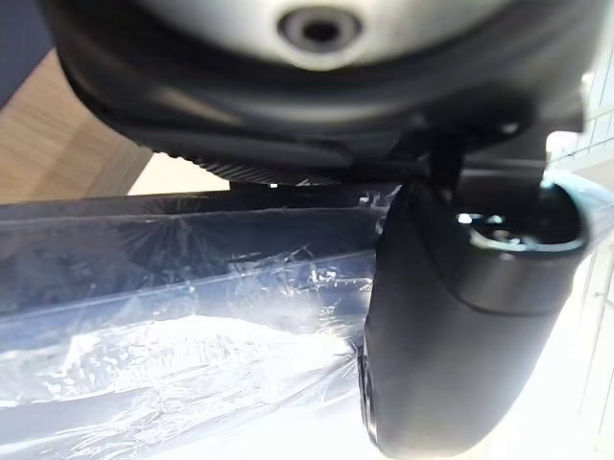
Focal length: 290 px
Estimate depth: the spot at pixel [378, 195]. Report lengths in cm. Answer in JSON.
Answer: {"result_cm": 8.5}
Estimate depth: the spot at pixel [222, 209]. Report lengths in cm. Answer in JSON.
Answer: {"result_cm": 7.8}
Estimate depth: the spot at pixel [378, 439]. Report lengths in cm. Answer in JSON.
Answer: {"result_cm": 8.4}
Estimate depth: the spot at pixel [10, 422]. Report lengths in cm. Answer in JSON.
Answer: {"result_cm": 6.9}
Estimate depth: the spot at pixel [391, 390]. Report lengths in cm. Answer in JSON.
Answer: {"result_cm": 7.2}
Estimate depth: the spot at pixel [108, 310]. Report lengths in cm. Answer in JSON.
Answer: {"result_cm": 6.4}
